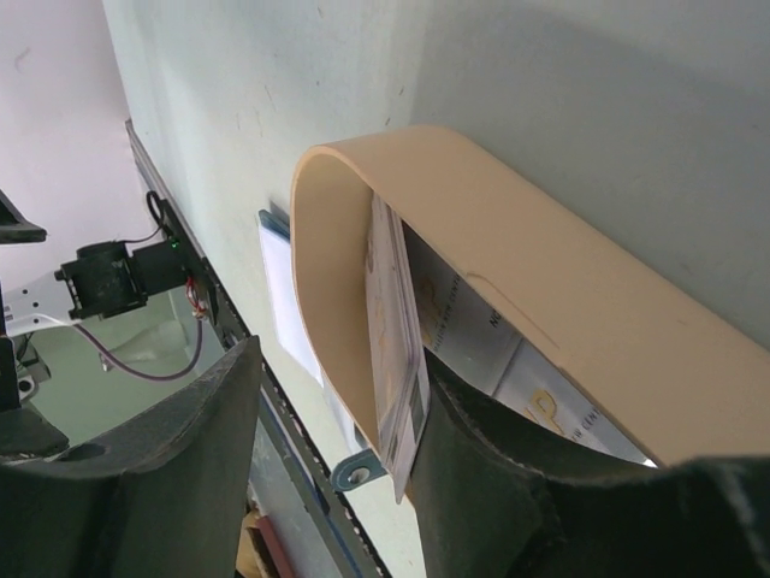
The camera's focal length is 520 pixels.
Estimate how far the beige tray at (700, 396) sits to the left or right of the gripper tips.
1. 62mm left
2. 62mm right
2

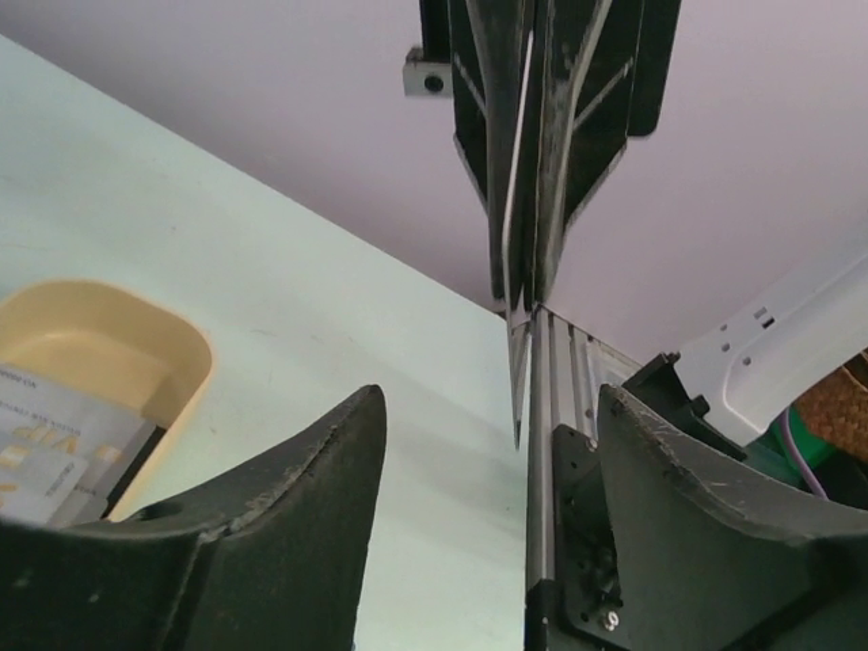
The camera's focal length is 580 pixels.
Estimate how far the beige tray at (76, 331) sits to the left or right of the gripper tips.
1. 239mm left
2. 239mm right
1

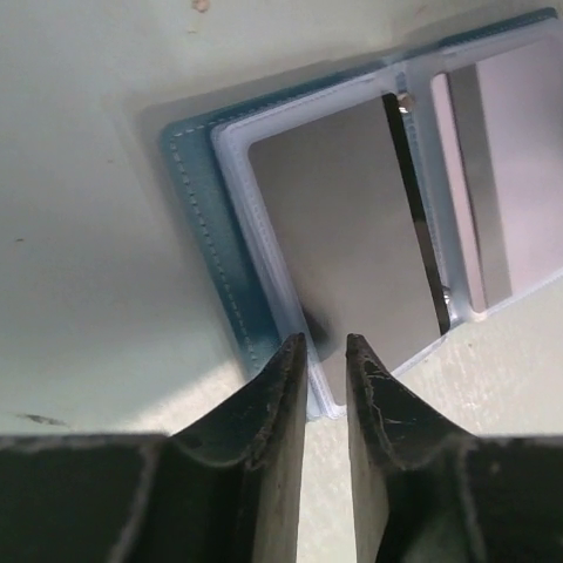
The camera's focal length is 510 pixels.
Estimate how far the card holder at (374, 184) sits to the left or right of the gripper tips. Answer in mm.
15mm right

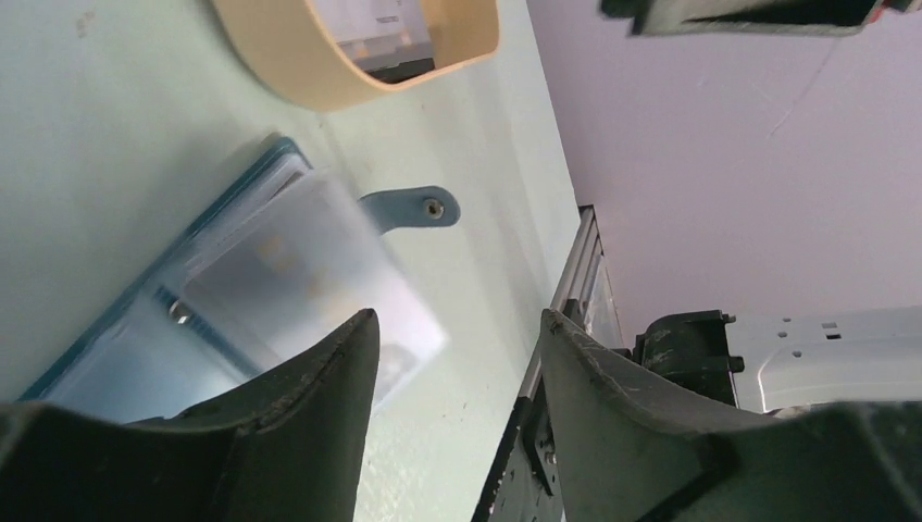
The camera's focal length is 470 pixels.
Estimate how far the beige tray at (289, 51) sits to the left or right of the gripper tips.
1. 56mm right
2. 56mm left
2

